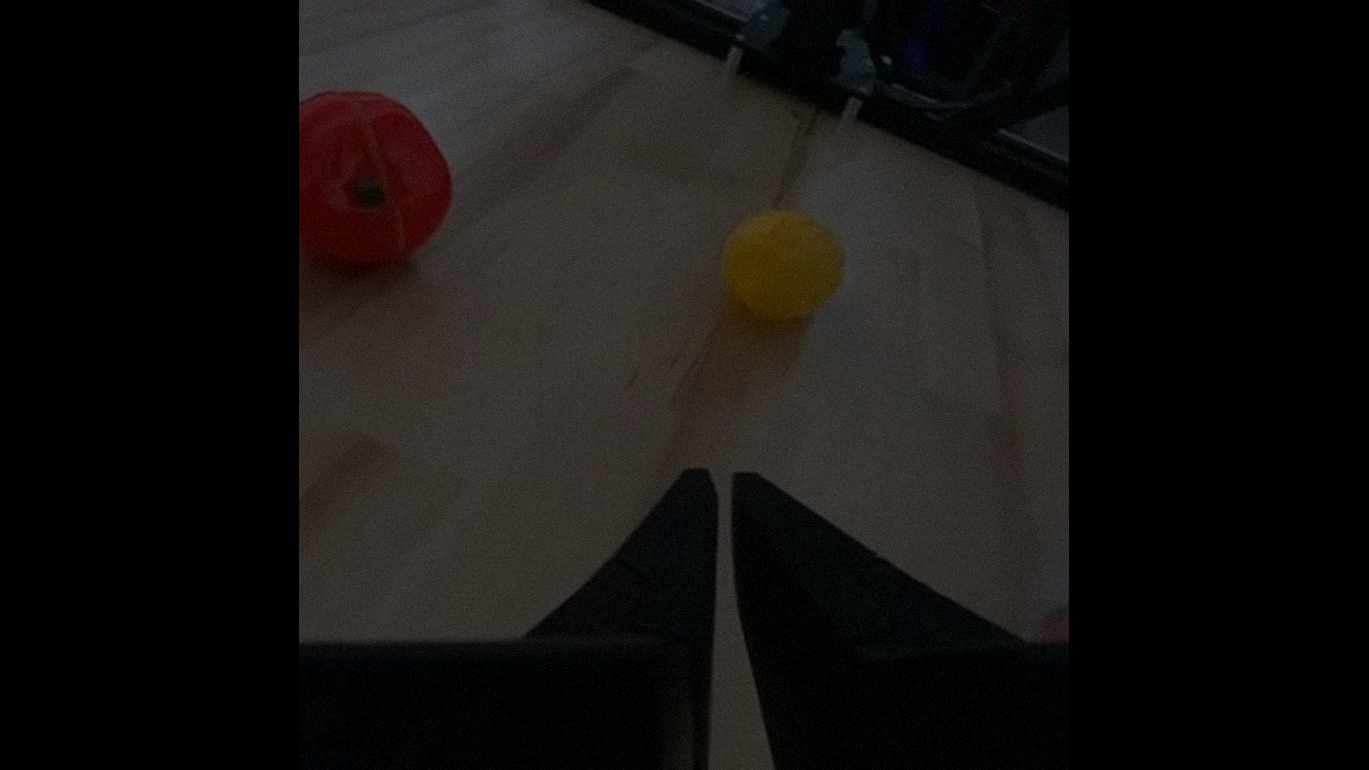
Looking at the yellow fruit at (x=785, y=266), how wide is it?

approx. 5.1 cm

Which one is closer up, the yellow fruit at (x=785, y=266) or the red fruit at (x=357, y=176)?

the red fruit

